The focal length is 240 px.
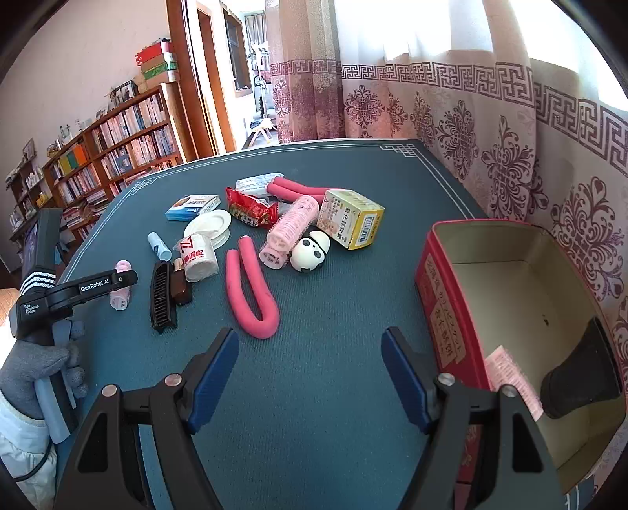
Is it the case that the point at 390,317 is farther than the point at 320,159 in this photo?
No

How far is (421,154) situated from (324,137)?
0.364 m

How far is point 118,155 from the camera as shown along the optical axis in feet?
4.025

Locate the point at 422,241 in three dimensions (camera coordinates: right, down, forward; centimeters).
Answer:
(13.2, -3.1, 25.8)

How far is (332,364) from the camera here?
0.176 metres

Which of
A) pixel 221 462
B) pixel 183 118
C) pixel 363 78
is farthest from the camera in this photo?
pixel 183 118

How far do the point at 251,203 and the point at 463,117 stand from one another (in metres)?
0.373

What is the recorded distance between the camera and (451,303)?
14.3 centimetres

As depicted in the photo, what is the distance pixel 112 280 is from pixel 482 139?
501mm

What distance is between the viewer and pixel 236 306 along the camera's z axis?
208 mm

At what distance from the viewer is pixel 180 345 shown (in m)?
0.197

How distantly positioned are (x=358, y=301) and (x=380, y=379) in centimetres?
7.5

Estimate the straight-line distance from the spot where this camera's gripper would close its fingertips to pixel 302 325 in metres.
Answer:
0.076

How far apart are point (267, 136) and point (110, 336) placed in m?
3.604

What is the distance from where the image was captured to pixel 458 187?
334mm

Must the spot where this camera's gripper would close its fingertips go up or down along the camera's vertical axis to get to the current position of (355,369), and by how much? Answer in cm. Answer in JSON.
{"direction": "down", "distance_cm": 4.1}

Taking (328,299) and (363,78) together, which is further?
(363,78)

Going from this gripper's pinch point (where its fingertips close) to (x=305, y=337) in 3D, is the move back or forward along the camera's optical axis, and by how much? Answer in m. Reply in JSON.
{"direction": "forward", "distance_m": 0.066}

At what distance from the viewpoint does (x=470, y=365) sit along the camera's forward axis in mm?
111

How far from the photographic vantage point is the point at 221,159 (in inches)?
19.78

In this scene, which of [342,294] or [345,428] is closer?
[345,428]

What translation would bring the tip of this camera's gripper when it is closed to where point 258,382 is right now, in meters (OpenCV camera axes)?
(-0.040, 0.053, 0.041)

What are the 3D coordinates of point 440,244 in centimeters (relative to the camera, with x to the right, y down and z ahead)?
(10.0, -1.8, 16.4)

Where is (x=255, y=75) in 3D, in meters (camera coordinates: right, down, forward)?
(-0.980, -3.490, 3.260)

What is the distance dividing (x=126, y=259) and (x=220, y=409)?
0.286 metres

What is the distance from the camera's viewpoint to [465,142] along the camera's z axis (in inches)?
11.83

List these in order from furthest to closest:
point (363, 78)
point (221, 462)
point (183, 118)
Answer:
point (183, 118) > point (363, 78) > point (221, 462)
